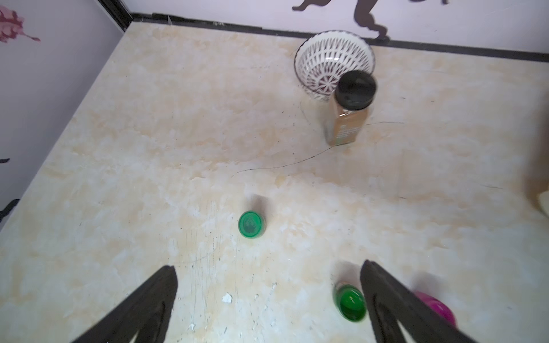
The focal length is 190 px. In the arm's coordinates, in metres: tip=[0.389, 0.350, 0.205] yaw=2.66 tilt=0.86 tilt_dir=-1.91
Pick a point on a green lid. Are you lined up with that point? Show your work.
Green lid: pixel (250, 222)
Going straight down, the gripper lands at: (289, 259)
Offset right in the image ≈ -0.048 m
Offset up in the image ≈ 0.043 m
Image right, in the arm's axes = (cos(yaw), sin(yaw)) = (cos(2.66), sin(2.66)) = (-0.886, 0.463)
Image up, in the arm's axes = (-sin(yaw), cos(yaw)) = (-0.463, -0.886)
Move = offset right · image right + offset up · image up = -0.048 · (-0.886, 0.463) + 0.043 · (-0.463, -0.886) = (0.023, -0.060) m
Goal = tip + move = (0.389, 0.350) + (0.023, -0.060) = (0.412, 0.290) m
Length of the move = √(0.023² + (-0.060)²) = 0.064 m
Lined up (within 0.02 m)? 0.064 ≥ 0.02, so no
